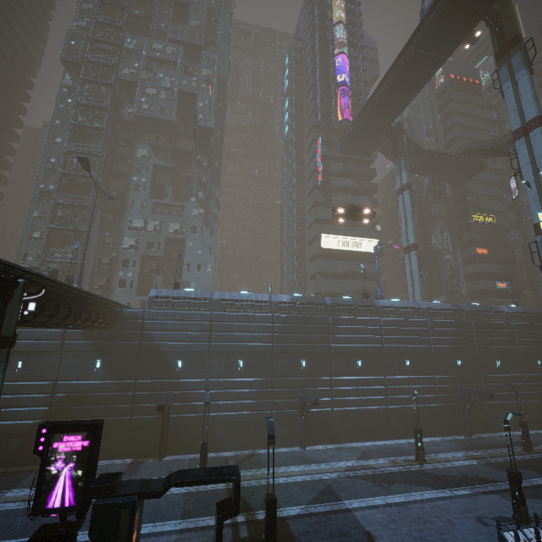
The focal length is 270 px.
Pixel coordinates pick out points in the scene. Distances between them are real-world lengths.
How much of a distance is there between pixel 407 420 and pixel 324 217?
29.7 meters

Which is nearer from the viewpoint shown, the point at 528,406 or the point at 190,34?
the point at 528,406

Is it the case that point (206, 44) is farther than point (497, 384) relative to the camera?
Yes

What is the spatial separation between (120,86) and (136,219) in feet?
72.6

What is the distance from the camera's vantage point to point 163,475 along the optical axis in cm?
1938

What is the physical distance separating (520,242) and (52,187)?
270ft

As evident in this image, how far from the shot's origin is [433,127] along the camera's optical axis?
53.8 meters

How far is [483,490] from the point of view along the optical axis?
59.3ft

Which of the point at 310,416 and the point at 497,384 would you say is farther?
the point at 497,384

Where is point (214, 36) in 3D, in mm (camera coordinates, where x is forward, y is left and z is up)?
(51312, 10663, 44337)

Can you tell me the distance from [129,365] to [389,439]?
25688 mm

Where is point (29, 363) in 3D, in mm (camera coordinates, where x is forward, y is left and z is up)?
(22000, 19628, -7528)

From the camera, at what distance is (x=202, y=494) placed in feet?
56.0

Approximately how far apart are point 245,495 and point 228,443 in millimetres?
7096

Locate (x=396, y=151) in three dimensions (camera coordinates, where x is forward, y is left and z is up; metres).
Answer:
(40.44, -18.77, 17.88)

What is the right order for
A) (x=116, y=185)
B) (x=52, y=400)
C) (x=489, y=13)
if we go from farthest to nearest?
(x=116, y=185), (x=489, y=13), (x=52, y=400)

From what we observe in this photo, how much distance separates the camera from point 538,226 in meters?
22.2

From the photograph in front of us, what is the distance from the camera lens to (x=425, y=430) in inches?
1098

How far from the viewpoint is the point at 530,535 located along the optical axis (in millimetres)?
13125

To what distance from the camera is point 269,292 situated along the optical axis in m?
41.5

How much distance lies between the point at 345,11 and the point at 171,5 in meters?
33.4

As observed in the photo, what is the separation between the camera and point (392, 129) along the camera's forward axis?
135 feet

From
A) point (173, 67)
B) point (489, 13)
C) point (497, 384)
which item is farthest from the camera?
point (173, 67)
